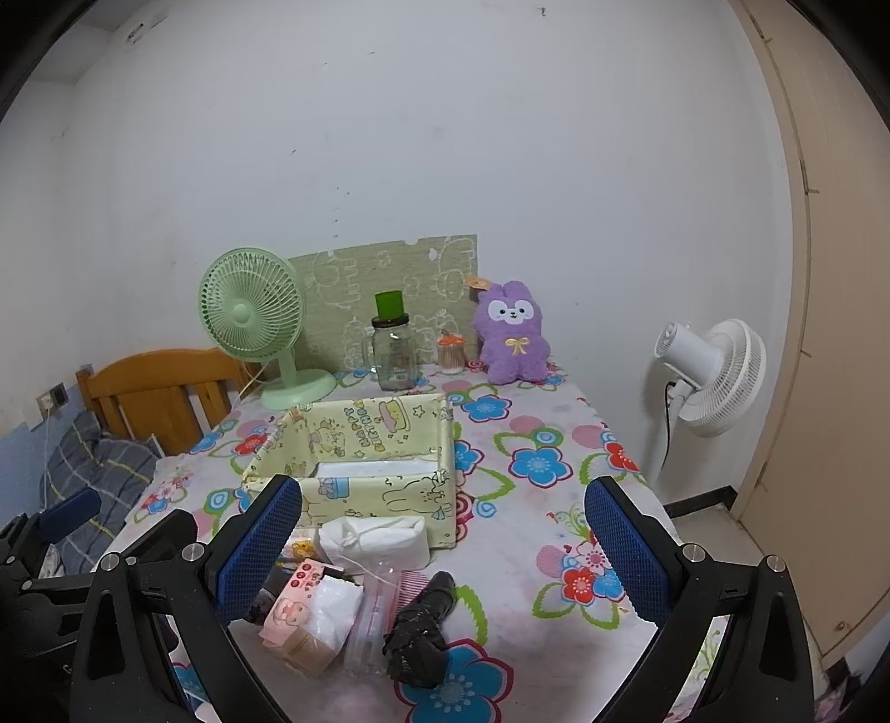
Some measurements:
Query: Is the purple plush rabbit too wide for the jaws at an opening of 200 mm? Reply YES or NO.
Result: NO
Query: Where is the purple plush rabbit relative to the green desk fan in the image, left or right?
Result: right
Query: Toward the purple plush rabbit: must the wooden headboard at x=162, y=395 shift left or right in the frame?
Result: right
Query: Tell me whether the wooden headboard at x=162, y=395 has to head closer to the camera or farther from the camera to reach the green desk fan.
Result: closer
